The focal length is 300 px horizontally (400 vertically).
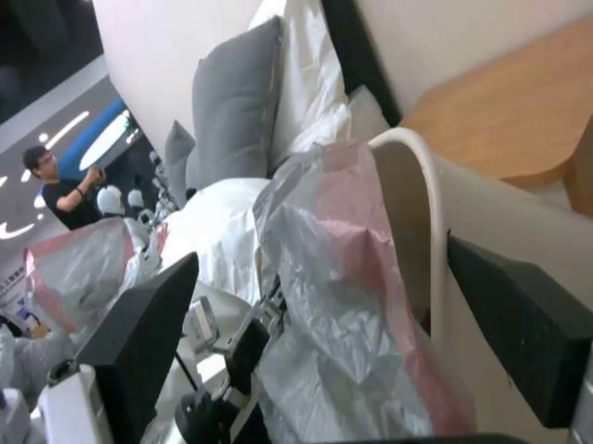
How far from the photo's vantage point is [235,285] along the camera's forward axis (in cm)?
51.3

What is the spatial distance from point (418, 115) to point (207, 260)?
50.2cm

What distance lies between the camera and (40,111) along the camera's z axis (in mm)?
4145

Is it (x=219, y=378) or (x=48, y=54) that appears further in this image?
(x=48, y=54)

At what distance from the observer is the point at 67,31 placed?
4159 mm

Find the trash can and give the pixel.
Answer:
(427, 185)

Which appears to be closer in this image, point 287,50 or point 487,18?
point 487,18

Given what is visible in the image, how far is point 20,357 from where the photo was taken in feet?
1.906

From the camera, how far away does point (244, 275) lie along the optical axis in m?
0.499

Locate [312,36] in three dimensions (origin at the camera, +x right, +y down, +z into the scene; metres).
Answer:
(0.038, -0.351, 0.754)

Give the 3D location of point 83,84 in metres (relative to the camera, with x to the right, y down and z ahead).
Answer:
(-3.210, -1.551, 4.464)

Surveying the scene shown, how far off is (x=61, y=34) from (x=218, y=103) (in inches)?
191.11

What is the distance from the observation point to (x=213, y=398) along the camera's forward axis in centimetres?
30.6

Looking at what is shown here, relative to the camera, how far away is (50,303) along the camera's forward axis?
64.1cm

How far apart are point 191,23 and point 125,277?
3.244ft

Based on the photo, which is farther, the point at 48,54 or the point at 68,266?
the point at 48,54

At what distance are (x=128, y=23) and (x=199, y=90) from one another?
5.300ft

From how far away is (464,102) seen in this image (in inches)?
21.68
